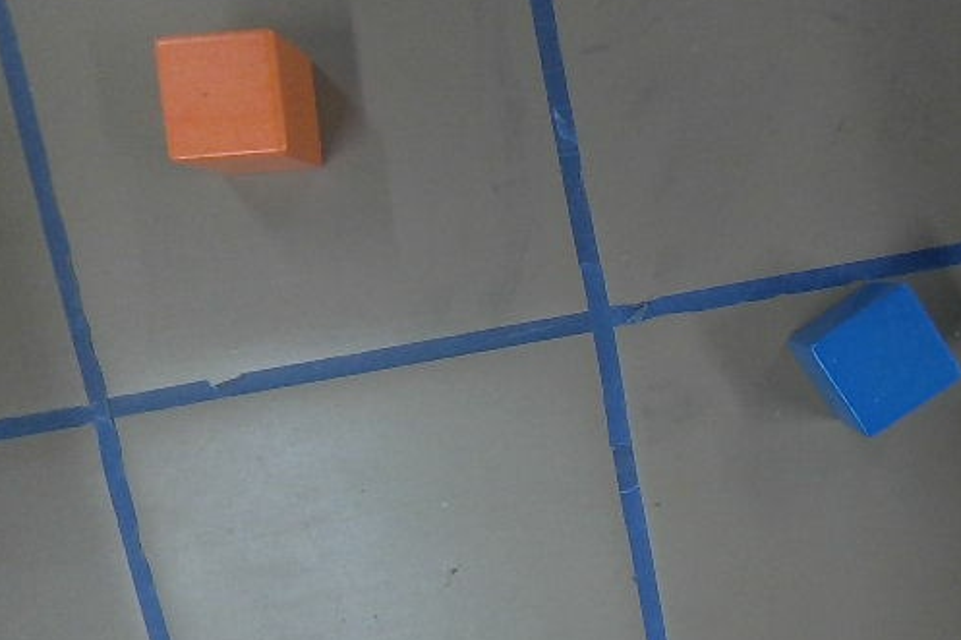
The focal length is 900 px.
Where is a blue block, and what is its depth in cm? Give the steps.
Location: (876, 358)
Endpoints: (841, 304), (912, 410)
Apparent span = √((912 - 841)² + (410 - 304)²) = 128 px
Actual span ≈ 5.6 cm
Distance = focal length · actual span / apparent span = 900 · 5.6 / 128 = 39.4 cm
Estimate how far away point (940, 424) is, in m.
0.436
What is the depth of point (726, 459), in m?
0.438
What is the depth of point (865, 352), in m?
0.380
